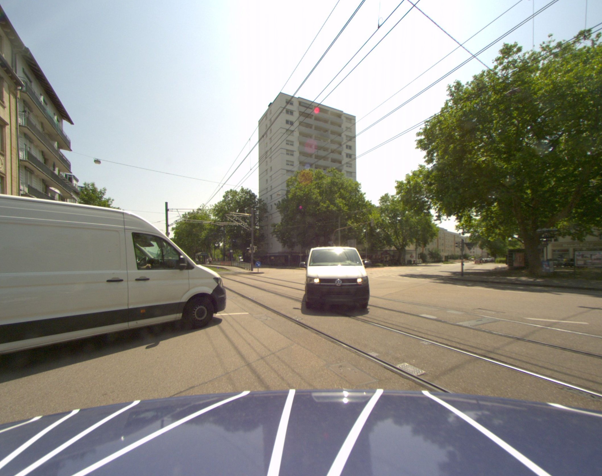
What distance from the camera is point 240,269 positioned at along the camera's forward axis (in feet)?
123

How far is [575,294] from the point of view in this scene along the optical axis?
39.2ft

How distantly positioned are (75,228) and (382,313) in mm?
7401

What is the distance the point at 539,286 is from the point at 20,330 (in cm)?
2203

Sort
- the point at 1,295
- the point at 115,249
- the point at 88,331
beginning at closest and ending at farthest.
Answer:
the point at 1,295 → the point at 88,331 → the point at 115,249

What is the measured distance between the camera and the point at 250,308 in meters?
8.45

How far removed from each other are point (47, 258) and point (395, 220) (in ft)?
224

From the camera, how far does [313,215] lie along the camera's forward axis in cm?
5066

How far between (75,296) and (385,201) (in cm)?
7562

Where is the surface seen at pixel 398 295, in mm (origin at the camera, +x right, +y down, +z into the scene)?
(4116, 2476, 11004)

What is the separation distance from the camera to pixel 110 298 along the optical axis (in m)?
4.27

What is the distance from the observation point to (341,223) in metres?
48.9

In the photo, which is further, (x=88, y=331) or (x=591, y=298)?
(x=591, y=298)

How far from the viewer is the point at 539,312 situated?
302 inches

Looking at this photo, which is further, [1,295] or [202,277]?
[202,277]

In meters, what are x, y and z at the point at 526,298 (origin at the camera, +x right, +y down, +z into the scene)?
(9.02, 2.45, 10.53)

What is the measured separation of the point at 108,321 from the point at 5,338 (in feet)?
3.84

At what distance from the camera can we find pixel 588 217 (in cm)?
2550

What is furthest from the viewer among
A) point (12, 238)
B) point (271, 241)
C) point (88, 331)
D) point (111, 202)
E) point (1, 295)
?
point (271, 241)

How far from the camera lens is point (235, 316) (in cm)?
727

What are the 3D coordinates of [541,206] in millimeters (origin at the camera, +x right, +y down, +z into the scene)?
(28633, -3583, 32444)

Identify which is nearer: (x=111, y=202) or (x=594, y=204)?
(x=594, y=204)

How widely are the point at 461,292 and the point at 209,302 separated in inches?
463
